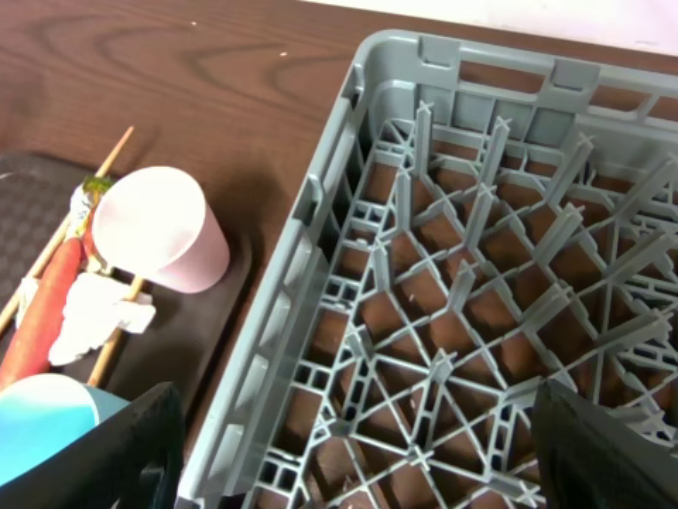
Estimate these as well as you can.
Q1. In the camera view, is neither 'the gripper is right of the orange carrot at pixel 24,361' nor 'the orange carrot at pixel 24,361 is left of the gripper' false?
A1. yes

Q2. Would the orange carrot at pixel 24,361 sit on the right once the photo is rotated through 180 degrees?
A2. yes

